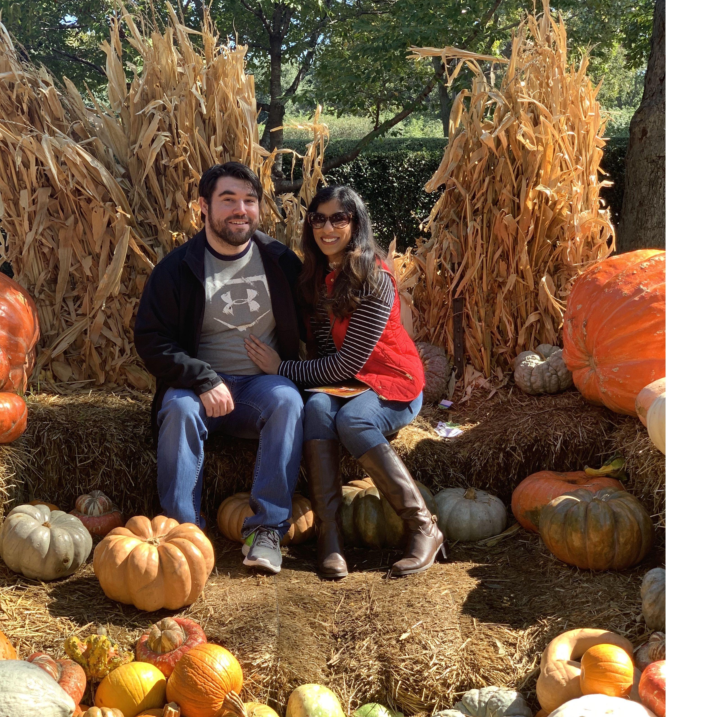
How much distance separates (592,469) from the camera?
4.08 m

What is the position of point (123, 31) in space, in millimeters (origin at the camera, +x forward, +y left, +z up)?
(12727, 3488, 4834)

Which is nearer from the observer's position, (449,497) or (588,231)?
(449,497)

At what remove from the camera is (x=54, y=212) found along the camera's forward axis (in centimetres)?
471

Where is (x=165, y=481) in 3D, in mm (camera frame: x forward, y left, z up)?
(3515, 801, -511)

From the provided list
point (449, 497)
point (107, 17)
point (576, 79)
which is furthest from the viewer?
point (107, 17)

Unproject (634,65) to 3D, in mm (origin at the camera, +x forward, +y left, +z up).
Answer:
(11494, -3606, 3823)

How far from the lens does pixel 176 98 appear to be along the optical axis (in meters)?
4.61

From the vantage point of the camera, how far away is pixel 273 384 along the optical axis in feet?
12.3

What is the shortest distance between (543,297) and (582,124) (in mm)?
1016

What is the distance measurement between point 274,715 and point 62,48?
13454mm

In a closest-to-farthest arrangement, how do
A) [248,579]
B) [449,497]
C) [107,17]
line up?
[248,579], [449,497], [107,17]

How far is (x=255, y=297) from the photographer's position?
402cm

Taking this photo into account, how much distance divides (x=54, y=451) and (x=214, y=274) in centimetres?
116

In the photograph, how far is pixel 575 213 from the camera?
16.4 feet

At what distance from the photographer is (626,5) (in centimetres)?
1297

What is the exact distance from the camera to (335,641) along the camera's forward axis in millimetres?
3005

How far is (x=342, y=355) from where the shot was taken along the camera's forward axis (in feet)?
12.5

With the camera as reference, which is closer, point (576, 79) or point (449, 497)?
point (449, 497)

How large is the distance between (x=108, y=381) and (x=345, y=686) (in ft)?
8.61

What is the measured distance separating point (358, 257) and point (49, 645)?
199 cm

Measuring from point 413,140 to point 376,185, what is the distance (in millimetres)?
9881
